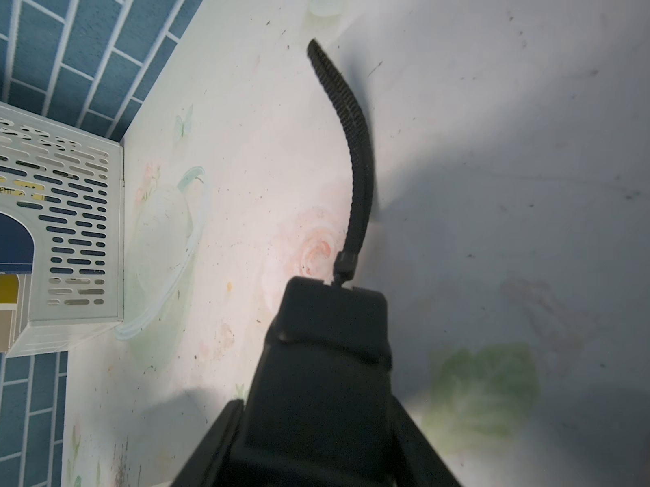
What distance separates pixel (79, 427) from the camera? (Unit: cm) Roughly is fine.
42 centimetres
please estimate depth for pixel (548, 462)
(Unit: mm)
92 millimetres
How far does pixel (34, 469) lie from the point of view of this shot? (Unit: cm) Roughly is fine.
48 centimetres
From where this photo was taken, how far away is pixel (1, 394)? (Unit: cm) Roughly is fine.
48 centimetres
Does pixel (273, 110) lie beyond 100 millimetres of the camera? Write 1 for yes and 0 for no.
1
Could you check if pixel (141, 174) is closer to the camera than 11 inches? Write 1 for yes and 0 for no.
0
